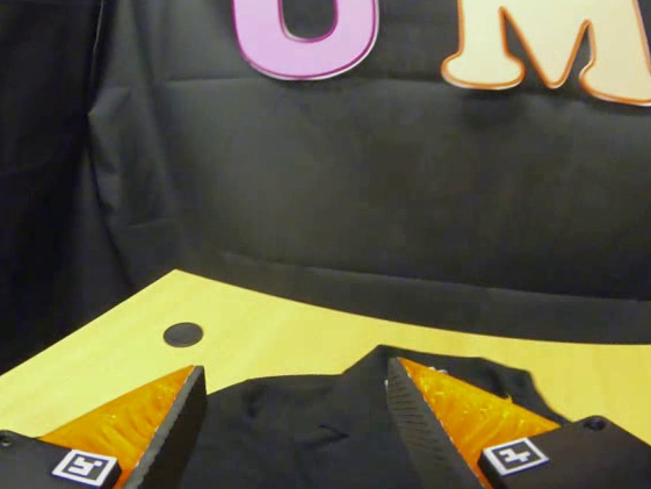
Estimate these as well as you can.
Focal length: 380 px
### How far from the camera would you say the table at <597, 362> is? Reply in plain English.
It's 32 centimeters away.

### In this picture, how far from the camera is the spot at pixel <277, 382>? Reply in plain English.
Its depth is about 33 centimeters.

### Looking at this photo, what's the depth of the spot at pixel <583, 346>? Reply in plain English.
35 centimeters from the camera.

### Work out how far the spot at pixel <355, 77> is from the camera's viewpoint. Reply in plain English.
Around 54 centimeters.

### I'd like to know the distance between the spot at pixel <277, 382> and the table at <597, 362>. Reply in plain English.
Somewhere around 34 centimeters.

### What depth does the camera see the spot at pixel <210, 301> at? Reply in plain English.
The spot at pixel <210, 301> sits about 48 centimeters away.

